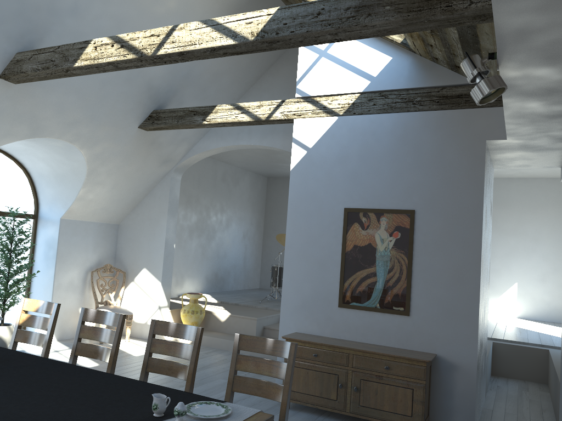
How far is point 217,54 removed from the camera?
3836 millimetres

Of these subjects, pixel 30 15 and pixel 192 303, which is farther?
pixel 192 303

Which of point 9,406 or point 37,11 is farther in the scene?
point 37,11

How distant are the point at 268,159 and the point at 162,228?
3225mm

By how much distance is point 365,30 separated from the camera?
10.7 feet

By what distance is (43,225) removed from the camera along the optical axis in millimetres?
7367

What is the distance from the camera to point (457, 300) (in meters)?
4.59

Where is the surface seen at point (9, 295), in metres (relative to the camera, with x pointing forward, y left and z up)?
(6.47, 3.61, -1.13)

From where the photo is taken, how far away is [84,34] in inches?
197

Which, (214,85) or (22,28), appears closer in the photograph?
(22,28)

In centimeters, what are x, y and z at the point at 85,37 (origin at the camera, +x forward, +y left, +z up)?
(505, 202, 180)

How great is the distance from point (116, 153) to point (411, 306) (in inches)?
176

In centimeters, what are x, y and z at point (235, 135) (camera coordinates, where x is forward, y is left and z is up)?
(740, 70, 114)

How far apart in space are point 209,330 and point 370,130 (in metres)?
4.60

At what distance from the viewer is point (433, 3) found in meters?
2.99

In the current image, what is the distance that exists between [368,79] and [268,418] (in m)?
3.79

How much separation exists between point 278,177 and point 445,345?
8.67 meters

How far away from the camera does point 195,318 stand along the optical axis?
7.82 metres

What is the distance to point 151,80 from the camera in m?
6.07

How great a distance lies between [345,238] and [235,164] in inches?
256

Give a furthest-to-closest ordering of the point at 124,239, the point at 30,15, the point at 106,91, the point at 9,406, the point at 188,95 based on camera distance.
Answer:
1. the point at 124,239
2. the point at 188,95
3. the point at 106,91
4. the point at 30,15
5. the point at 9,406

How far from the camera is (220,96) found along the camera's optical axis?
711cm

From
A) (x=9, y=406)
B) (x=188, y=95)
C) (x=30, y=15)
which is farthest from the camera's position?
(x=188, y=95)
